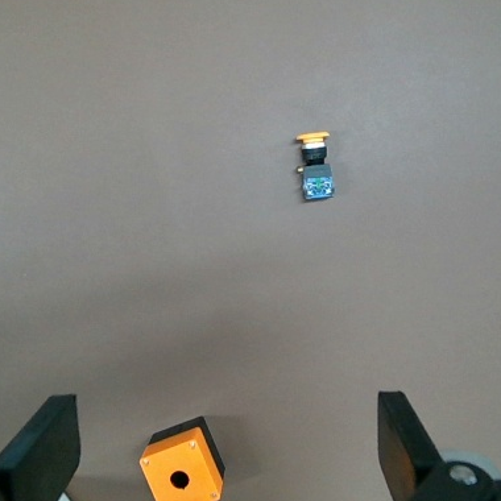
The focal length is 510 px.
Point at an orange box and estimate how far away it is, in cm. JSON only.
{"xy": [183, 468], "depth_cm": 58.3}
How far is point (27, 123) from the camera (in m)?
0.632
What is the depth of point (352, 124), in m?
0.618
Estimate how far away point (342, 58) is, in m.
0.614
